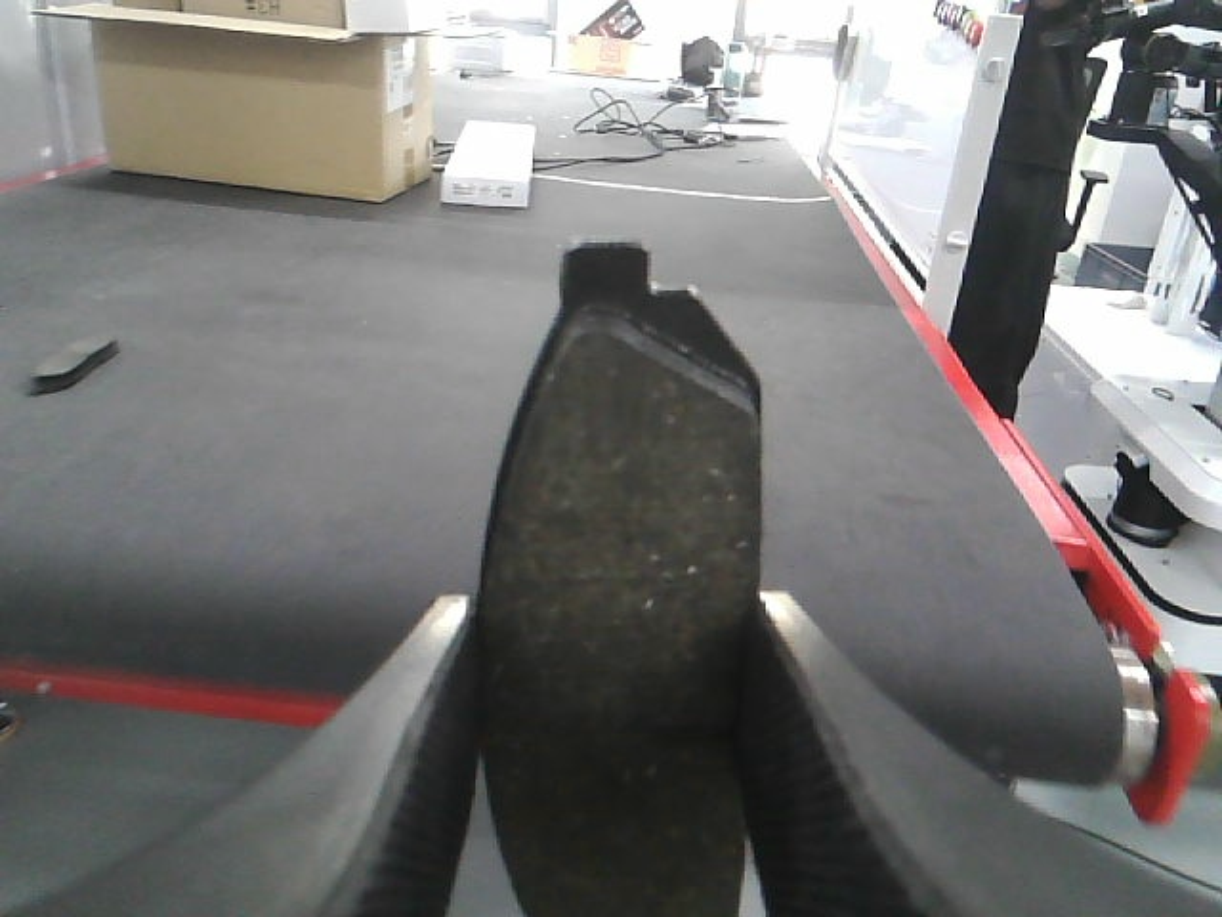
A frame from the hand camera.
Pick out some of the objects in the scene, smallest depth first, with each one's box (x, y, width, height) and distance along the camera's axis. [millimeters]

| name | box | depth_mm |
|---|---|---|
| brown cardboard box | [59, 6, 374, 195] | 1427 |
| white power supply box | [441, 120, 96, 88] | 1599 |

